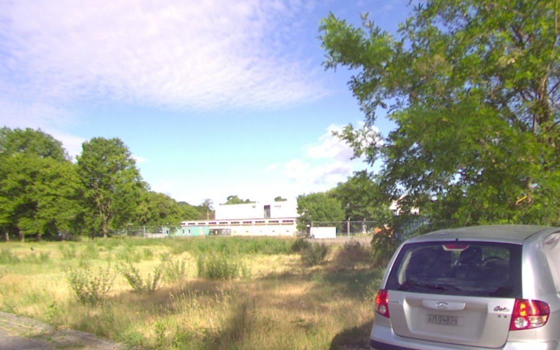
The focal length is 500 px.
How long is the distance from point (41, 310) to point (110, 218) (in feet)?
172

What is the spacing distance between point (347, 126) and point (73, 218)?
49.9m

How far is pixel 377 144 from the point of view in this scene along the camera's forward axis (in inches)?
440

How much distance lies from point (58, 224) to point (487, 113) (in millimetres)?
61688

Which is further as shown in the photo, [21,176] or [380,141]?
[21,176]

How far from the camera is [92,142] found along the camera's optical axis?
5628 centimetres

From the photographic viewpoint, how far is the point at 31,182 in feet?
208

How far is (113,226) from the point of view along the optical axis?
2163 inches

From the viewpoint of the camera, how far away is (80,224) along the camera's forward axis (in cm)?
5589

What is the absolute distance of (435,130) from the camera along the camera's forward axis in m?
7.43

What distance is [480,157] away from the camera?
7580 mm

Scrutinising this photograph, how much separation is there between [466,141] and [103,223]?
180ft

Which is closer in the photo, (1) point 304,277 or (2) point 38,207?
(1) point 304,277

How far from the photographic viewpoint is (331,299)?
31.7 ft

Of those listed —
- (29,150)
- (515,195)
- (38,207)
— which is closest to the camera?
(515,195)

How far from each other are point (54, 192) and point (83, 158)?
10.9 meters

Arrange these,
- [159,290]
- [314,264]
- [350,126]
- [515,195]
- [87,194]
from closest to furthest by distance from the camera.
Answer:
[515,195] → [350,126] → [159,290] → [314,264] → [87,194]

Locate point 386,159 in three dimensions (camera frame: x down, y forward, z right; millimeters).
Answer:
(-336, 11086, 2398)

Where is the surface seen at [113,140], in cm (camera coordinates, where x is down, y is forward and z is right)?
(-358, 5751, -1813)

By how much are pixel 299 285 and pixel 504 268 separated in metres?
7.83

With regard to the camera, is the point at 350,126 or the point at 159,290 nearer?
the point at 350,126

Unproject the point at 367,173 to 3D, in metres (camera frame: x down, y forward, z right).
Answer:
(-0.01, 9.14, 1.63)

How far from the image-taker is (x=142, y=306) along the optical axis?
34.8ft
